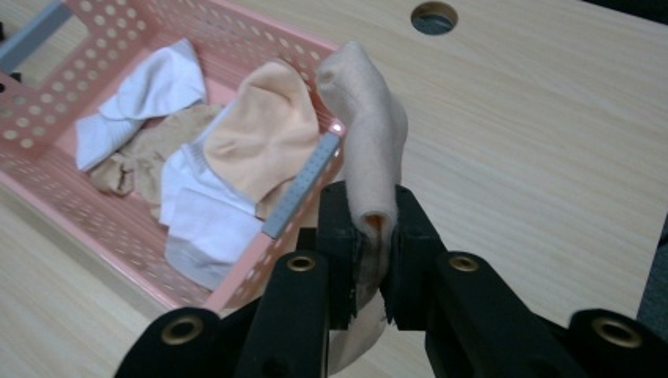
Prompt: From the camera's viewpoint, is the spot at pixel (x=199, y=315) closer in than the spot at pixel (x=556, y=183)? (Y/N)
Response: Y

Prompt: Distance between the spot at pixel (x=556, y=183) and the spot at pixel (x=199, y=197) please
Roughly is fine.
Response: 0.30 meters

Prompt: Is the spot at pixel (x=560, y=59) at less than 0.2 meters from the camera? (Y/N)
Response: N

Prompt: Give me the range from the camera to the spot at pixel (x=599, y=203). Roughly is fine.
Response: 0.28 meters

